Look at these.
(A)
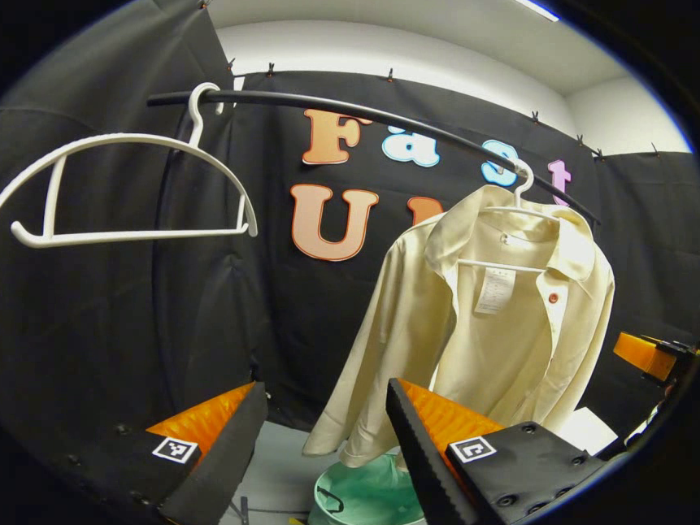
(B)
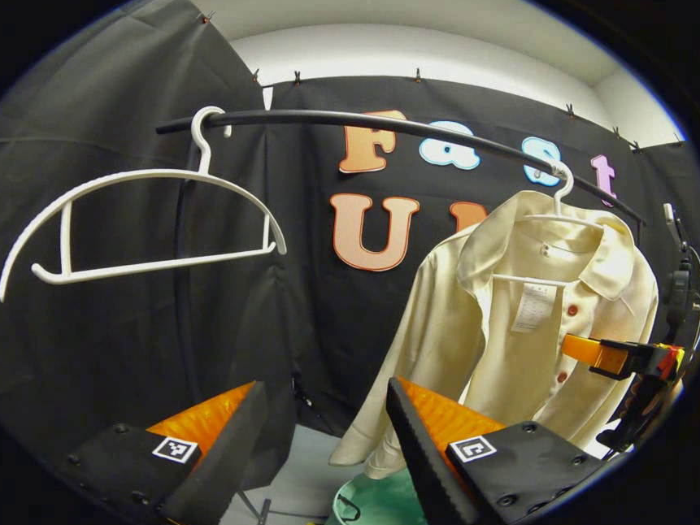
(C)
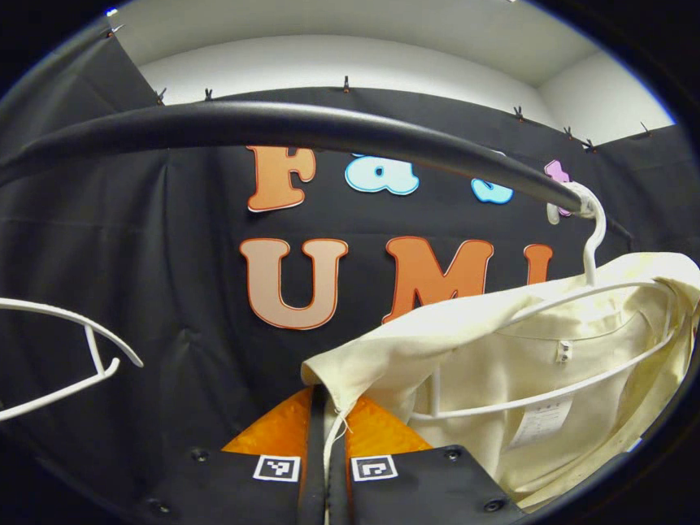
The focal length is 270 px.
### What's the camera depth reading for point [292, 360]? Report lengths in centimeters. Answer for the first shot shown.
Around 118.5 cm.

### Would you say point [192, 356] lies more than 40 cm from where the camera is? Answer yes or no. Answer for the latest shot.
Yes.

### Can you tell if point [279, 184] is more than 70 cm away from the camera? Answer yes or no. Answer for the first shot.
Yes.

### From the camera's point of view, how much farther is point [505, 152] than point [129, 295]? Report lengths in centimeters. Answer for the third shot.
Around 28.5 cm.

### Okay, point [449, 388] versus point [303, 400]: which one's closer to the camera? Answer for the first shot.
Point [449, 388].

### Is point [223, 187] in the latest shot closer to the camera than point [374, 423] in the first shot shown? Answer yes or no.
No.

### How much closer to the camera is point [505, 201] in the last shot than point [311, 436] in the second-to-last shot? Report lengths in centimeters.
33.5 cm.

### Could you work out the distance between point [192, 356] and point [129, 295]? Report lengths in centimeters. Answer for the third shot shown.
Around 35.5 cm.

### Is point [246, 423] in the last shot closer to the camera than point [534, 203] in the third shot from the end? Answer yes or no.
No.

